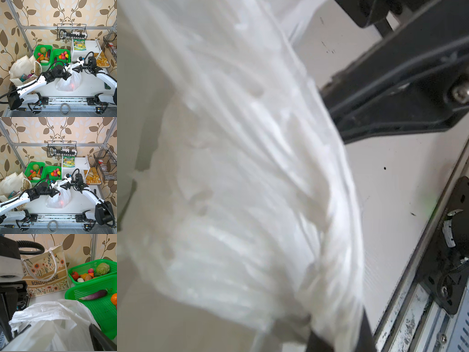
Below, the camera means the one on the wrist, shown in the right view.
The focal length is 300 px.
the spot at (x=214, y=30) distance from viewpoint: 2in.
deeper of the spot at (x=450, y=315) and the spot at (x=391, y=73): The spot at (x=450, y=315).
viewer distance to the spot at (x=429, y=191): 17in.
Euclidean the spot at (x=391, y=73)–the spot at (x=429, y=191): 17in.
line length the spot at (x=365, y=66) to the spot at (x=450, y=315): 16in.
